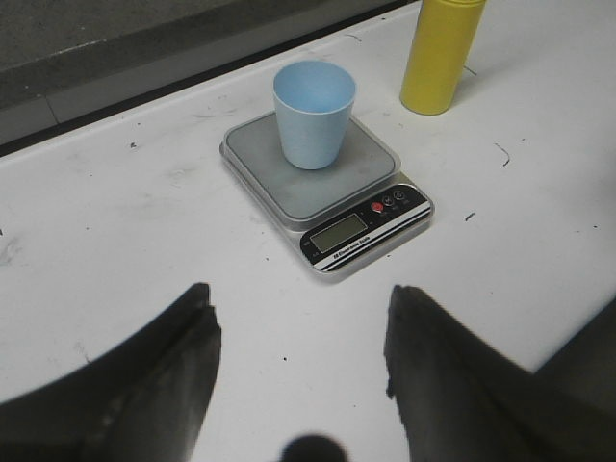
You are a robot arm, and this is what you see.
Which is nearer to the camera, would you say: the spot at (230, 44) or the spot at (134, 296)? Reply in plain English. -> That's the spot at (134, 296).
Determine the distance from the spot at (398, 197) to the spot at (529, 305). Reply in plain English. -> About 0.152 m, straight-line.
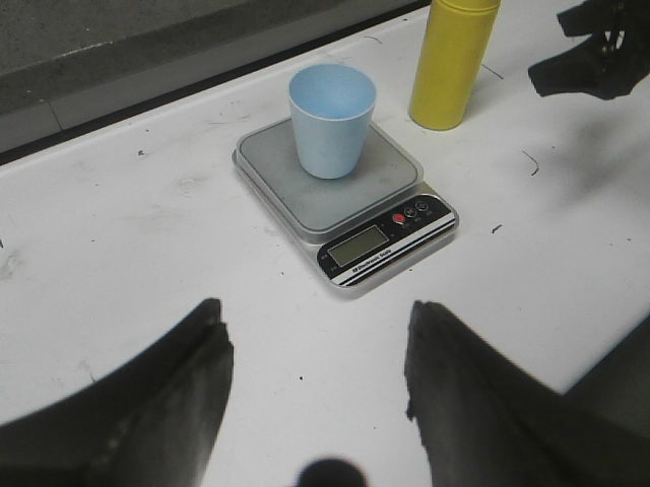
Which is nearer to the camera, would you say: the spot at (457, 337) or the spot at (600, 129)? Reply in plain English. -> That's the spot at (457, 337).
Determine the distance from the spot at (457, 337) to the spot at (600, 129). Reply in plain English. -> About 0.588 m, straight-line.
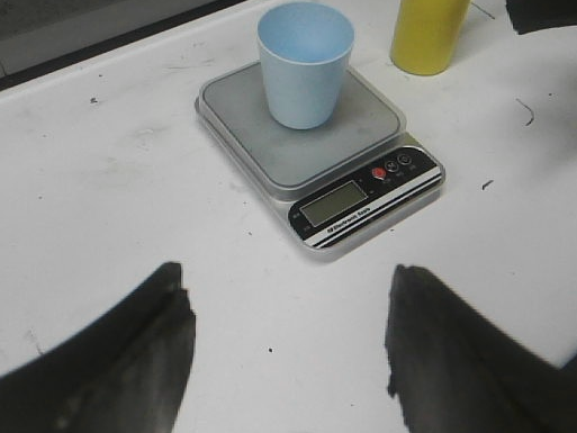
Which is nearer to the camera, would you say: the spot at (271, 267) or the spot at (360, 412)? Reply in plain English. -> That's the spot at (360, 412).
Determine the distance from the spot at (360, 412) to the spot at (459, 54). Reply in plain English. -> About 0.395 m, straight-line.
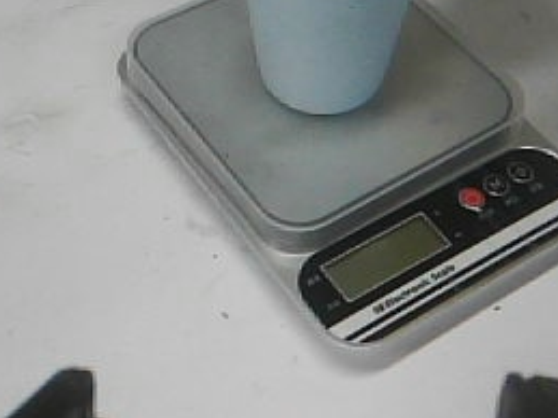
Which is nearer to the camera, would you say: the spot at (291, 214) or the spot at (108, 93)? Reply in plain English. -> That's the spot at (291, 214).
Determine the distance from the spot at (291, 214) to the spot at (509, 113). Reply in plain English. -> About 0.116 m, straight-line.
